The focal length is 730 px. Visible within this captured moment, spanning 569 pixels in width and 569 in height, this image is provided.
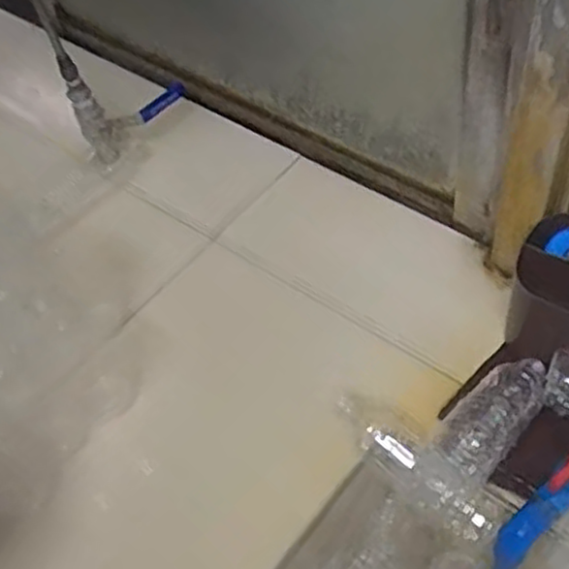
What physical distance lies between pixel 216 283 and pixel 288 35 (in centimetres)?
28.4

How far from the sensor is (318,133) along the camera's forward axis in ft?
2.923

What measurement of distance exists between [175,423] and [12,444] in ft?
0.481

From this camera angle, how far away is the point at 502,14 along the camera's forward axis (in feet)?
1.922

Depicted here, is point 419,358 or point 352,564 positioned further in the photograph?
point 419,358

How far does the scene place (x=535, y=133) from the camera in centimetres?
60.7

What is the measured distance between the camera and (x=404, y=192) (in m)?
0.832

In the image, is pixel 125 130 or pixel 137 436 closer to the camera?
pixel 137 436

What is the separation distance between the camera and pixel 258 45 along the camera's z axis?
86.7 cm

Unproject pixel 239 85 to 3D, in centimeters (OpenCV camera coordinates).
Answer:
(-5.1, -23.9, 90.8)

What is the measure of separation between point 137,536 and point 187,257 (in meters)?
0.295

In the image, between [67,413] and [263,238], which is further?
[263,238]

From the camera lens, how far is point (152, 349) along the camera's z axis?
76.4 cm

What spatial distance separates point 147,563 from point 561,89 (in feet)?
1.797

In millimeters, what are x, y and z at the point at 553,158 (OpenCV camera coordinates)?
(231, -107, 610)

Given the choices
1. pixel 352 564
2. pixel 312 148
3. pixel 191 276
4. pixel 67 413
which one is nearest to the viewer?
pixel 352 564

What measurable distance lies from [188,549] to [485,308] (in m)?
0.380

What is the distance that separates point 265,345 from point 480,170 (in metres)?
0.286

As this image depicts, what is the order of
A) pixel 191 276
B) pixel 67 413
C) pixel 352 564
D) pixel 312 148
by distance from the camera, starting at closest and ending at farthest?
pixel 352 564 → pixel 67 413 → pixel 191 276 → pixel 312 148

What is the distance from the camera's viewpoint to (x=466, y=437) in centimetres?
60.4

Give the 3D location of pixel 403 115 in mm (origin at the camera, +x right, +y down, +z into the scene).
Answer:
(127, -176, 768)

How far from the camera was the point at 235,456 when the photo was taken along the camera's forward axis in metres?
0.725

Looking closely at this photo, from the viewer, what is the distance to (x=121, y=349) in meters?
0.754
